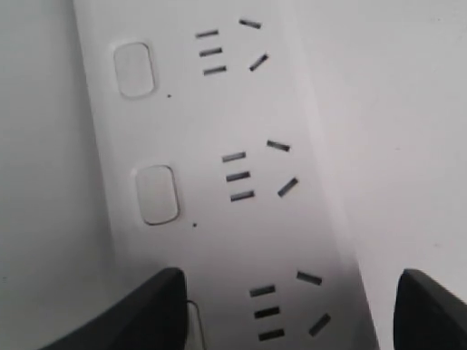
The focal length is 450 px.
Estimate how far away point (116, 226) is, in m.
0.14
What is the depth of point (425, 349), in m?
0.10
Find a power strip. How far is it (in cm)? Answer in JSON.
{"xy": [216, 195], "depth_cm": 13.8}
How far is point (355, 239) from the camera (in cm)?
16.2
